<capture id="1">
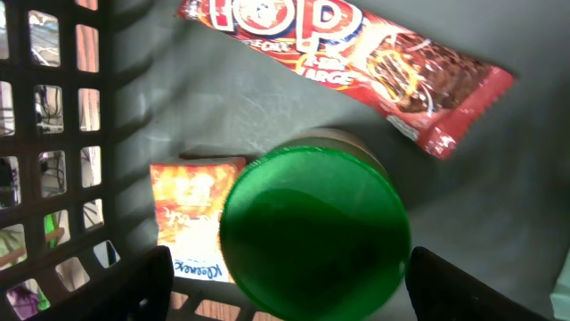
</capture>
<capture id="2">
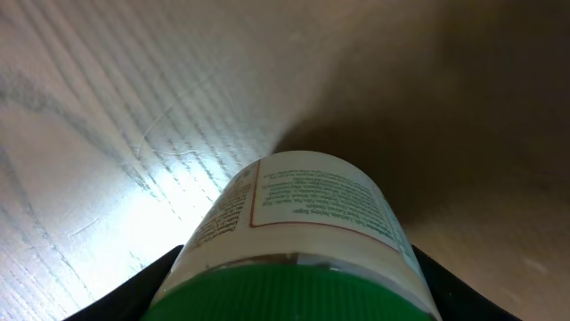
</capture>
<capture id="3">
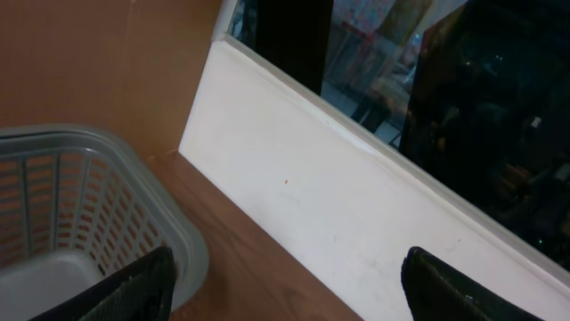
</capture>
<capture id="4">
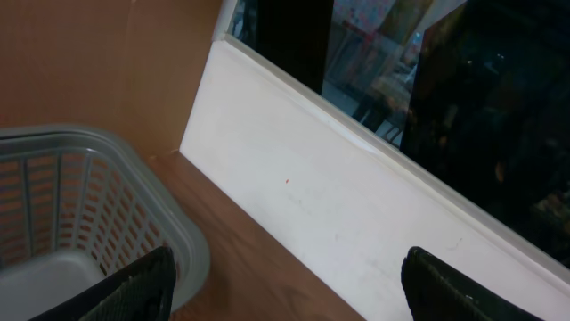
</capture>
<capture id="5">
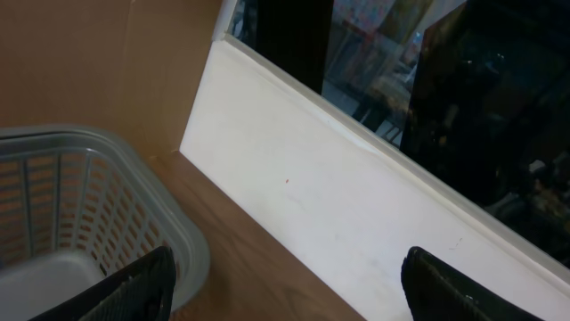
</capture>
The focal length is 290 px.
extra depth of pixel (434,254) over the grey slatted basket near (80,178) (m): 0.162
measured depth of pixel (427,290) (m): 0.079
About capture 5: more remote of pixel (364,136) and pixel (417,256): pixel (364,136)
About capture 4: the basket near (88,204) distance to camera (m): 0.460
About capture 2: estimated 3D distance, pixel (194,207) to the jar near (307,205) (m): 0.084
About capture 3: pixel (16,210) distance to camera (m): 0.399
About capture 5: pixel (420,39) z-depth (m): 0.520
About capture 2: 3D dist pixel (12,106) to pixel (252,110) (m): 0.121
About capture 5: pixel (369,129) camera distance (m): 0.616
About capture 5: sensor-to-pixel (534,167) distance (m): 0.495
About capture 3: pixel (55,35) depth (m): 0.455
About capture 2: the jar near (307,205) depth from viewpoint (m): 0.078
